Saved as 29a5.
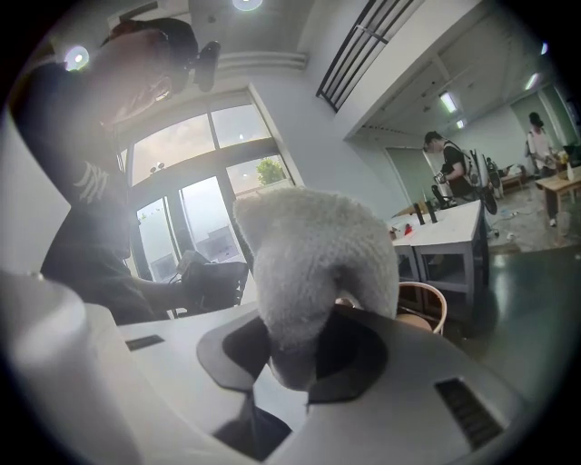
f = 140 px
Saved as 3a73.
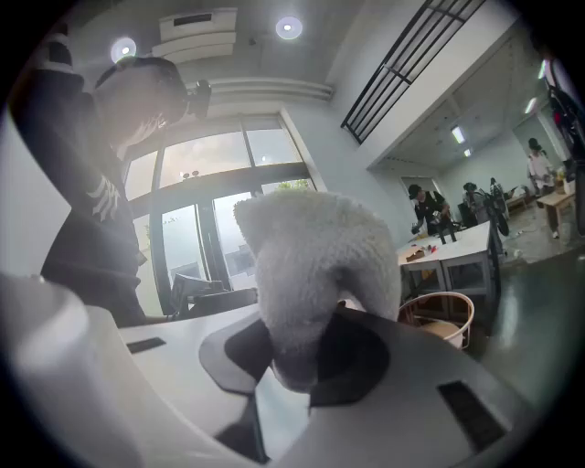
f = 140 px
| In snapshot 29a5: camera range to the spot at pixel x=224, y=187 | 1.8 m |
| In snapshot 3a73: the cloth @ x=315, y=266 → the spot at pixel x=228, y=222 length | 2.0 m |
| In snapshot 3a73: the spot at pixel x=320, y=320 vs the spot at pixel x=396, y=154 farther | the spot at pixel x=396, y=154 |
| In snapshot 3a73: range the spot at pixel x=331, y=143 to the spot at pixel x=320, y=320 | 3.1 m |
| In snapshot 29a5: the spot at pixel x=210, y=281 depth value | 0.2 m |
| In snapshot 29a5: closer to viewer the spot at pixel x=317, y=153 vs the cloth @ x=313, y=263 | the cloth @ x=313, y=263 |
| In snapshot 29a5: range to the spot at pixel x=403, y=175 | 2.6 m |
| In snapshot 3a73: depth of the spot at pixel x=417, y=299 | 0.9 m |
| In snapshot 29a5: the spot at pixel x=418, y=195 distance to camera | 2.7 m |
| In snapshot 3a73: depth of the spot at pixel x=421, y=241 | 1.6 m |
